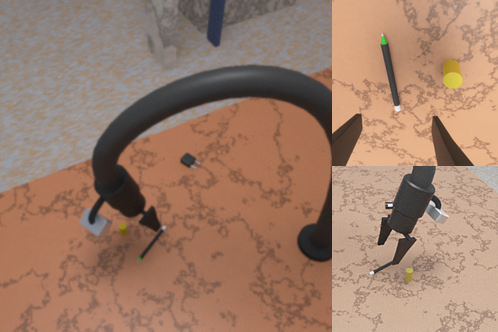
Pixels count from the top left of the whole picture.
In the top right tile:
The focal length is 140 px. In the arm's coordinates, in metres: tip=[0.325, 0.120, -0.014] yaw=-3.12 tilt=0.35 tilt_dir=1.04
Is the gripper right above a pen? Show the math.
Pen: pixel (390, 72)
Going straight down, the gripper lands at: (410, 86)
Offset right in the image: about -0.025 m
Offset up in the image: about 0.022 m
Image right, in the arm's axes = (cos(yaw), sin(yaw)) = (cos(-3.12), sin(-3.12)) = (-1.000, -0.022)
Image up, in the arm's axes = (-sin(yaw), cos(yaw)) = (0.022, -1.000)
Move = offset right * image right + offset up * image up = -0.025 * (-1.000, -0.022) + 0.022 * (0.022, -1.000) = (0.025, -0.021) m
Goal = tip + move = (0.325, 0.120) + (0.025, -0.021) = (0.350, 0.099) m
Distance to move = sqrt(0.025^2 + (-0.021)^2) = 0.033 m
Lined up (within 0.02 m)? 0.033 >= 0.02, so no
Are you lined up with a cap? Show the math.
Cap: pixel (452, 74)
Going straight down, the gripper lands at: (410, 86)
Offset right in the image: about 0.044 m
Offset up in the image: about 0.041 m
Image right, in the arm's axes = (cos(yaw), sin(yaw)) = (cos(-3.12), sin(-3.12)) = (-1.000, -0.022)
Image up, in the arm's axes = (-sin(yaw), cos(yaw)) = (0.022, -1.000)
Move = offset right * image right + offset up * image up = 0.044 * (-1.000, -0.022) + 0.041 * (0.022, -1.000) = (-0.043, -0.042) m
Goal = tip + move = (0.325, 0.120) + (-0.043, -0.042) = (0.282, 0.078) m
Distance to move = sqrt((-0.043)^2 + (-0.042)^2) = 0.060 m
Lined up (within 0.02 m)? 0.060 >= 0.02, so no
